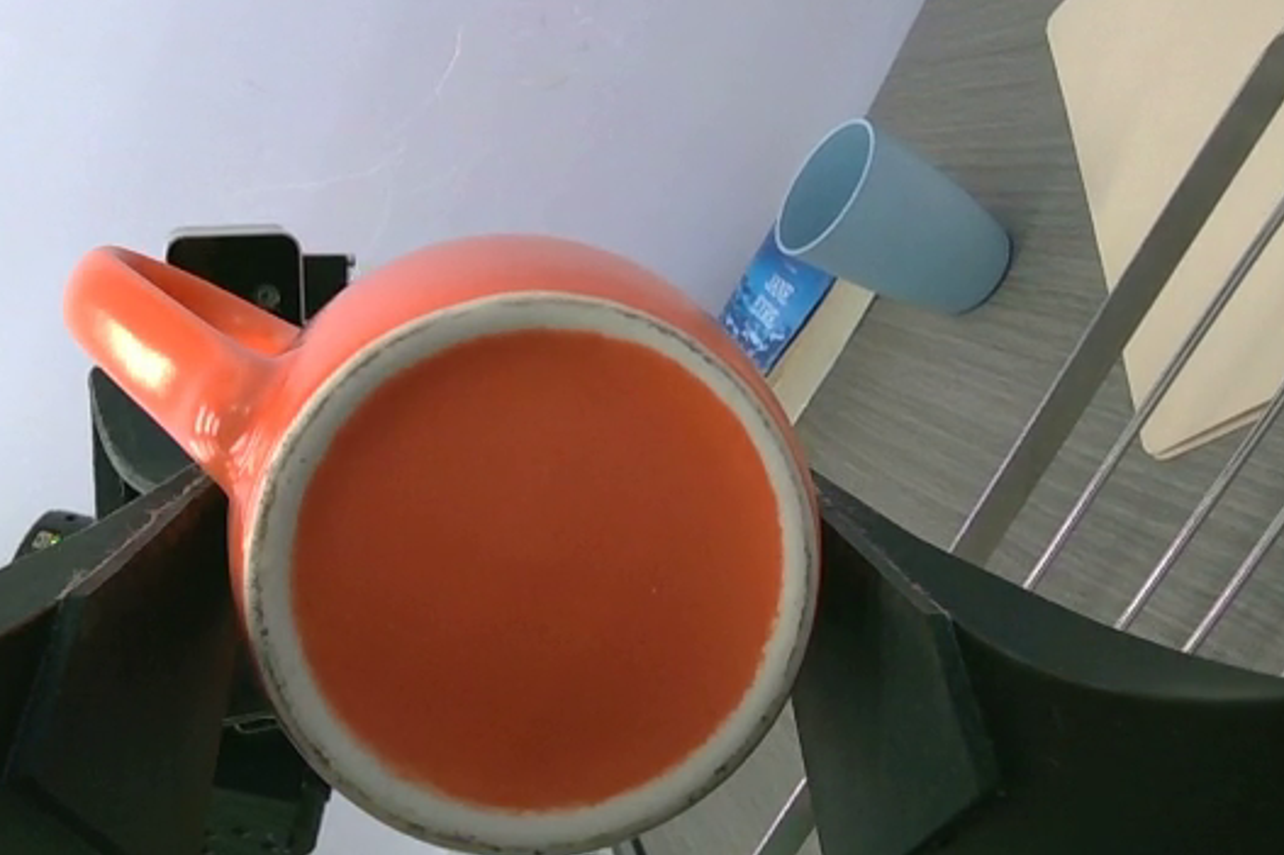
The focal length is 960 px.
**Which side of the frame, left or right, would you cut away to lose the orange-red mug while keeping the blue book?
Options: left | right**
left

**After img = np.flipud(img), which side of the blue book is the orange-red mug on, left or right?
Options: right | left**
left

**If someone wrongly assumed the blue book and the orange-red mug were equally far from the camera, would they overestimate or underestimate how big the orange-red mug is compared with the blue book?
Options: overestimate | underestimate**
overestimate

